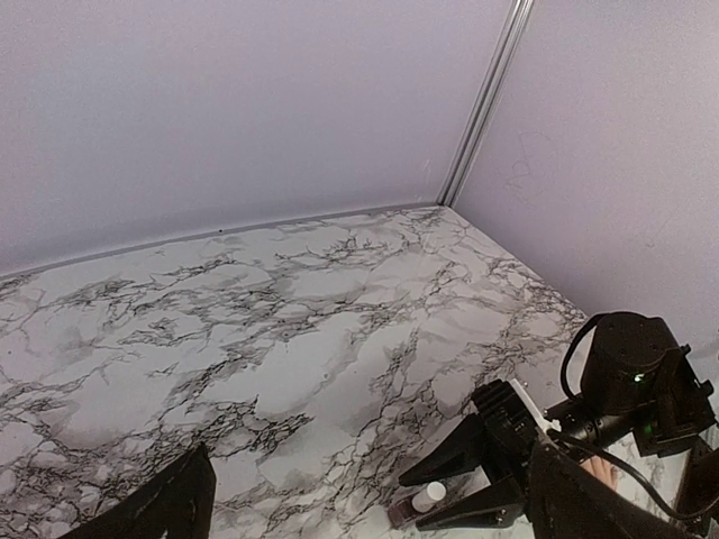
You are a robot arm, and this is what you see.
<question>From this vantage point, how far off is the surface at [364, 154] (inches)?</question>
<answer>26.2 inches</answer>
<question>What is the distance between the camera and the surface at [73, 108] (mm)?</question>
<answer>324 millimeters</answer>
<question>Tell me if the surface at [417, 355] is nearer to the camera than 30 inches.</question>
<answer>yes</answer>
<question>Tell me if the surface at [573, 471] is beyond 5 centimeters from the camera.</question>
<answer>yes</answer>
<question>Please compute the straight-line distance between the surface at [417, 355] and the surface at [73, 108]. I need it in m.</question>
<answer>0.516 meters</answer>
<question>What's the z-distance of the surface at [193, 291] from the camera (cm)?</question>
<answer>43.2 centimeters</answer>
